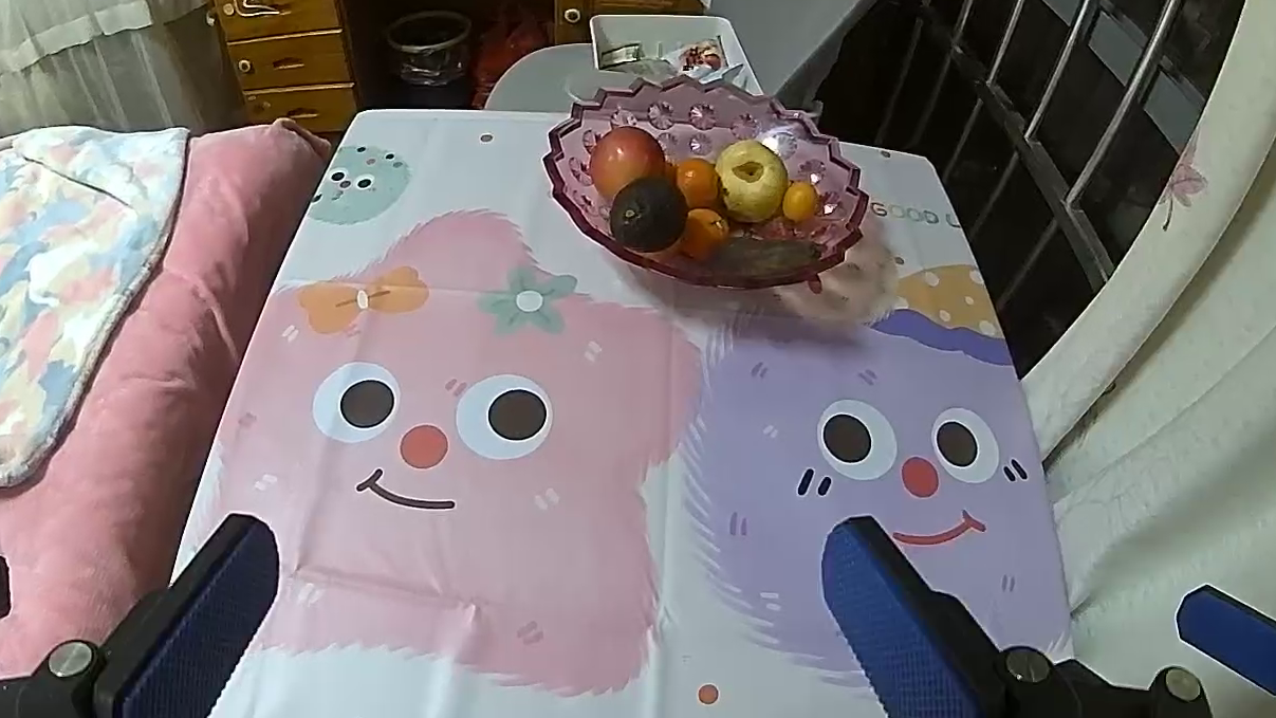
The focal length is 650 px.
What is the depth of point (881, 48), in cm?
93.6
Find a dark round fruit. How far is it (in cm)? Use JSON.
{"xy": [649, 214], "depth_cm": 44.4}
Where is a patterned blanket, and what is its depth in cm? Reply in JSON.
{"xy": [3, 281], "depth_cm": 70.8}
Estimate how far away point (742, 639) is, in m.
0.361
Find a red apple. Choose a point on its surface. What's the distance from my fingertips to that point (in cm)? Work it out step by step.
Where the fingertips would meet: at (541, 507), depth ≈ 13.1 cm
Red apple: at (626, 152), depth ≈ 50.4 cm
Ahead = object depth − fingertip depth = 50.4 − 13.1 = 37.3 cm
Right of the fingertips ≈ 6.7 cm
Down from the fingertips ≈ -18.3 cm
Distance = √(ahead² + right² + down²) = √(37.3² + 6.7² + (-18.3)²) = 42.1 cm
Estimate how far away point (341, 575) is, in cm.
38.9
